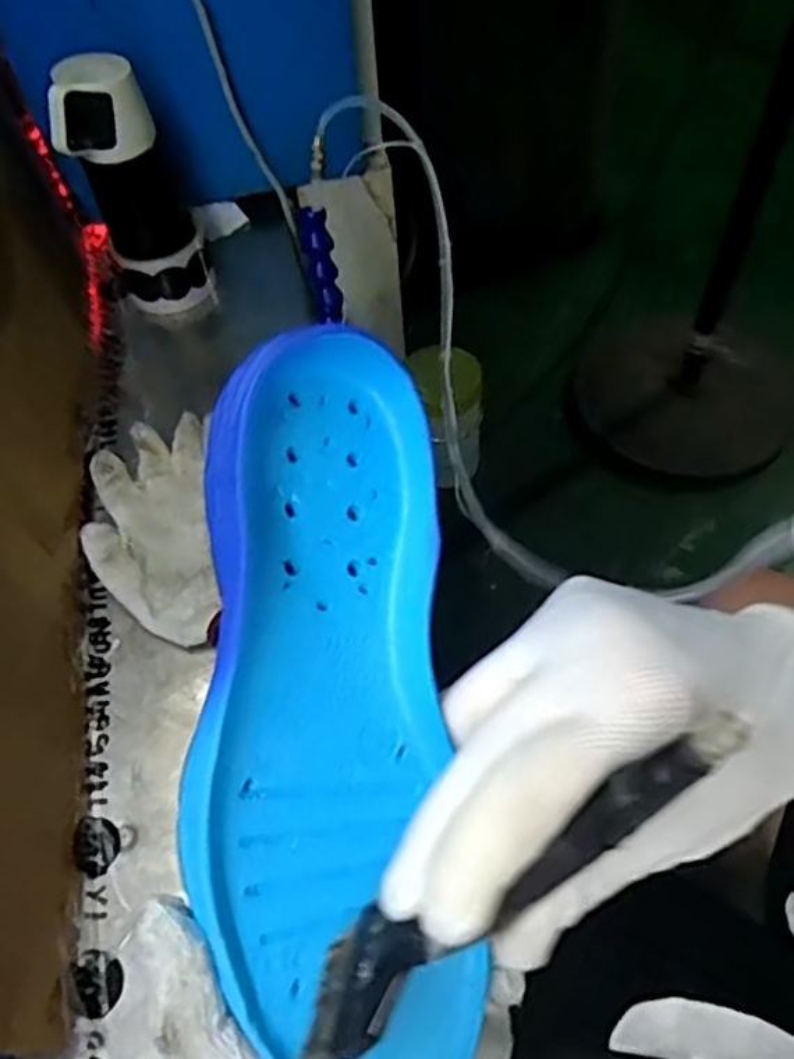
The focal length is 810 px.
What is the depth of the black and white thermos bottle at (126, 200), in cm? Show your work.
Endpoints: (71, 55), (178, 321)
True size ≈ 24.7 cm
Size in pixels = √((178 − 71)² + (321 − 55)²) = 287 px
Distance = focal length × true size / size in pixels = 810 × 24.7 / 287 = 69.7 cm
